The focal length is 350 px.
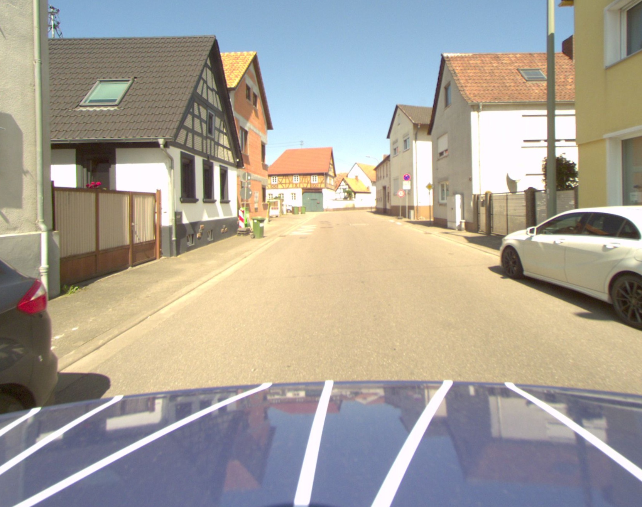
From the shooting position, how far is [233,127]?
15006mm

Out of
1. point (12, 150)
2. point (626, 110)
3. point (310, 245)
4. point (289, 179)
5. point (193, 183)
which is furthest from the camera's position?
point (289, 179)

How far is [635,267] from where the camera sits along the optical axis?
4077 mm

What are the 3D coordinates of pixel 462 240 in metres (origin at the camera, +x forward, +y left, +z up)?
(13.79, -5.62, 0.56)

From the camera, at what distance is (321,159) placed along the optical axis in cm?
5809

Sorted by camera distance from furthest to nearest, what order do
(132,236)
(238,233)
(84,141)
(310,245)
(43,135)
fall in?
(238,233), (310,245), (84,141), (132,236), (43,135)

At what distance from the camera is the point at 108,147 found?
9.24 meters

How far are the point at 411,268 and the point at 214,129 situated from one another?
30.6 ft

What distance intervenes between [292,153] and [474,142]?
48.4 meters

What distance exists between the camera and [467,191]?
638 inches

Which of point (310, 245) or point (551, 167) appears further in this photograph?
point (310, 245)

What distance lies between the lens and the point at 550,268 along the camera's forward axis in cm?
563

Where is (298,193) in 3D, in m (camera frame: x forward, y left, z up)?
(57.97, 3.75, 10.16)

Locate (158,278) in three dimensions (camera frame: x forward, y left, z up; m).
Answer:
(8.13, 3.63, -0.53)

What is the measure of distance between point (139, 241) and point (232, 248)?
14.1ft

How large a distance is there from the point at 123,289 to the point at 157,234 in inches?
109

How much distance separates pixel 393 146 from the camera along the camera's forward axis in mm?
33512

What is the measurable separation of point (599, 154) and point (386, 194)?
34.7 metres

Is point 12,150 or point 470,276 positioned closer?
point 12,150

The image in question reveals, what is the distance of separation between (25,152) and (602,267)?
27.3ft

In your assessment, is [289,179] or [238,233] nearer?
[238,233]

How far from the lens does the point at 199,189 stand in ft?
39.8

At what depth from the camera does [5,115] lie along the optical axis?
490cm
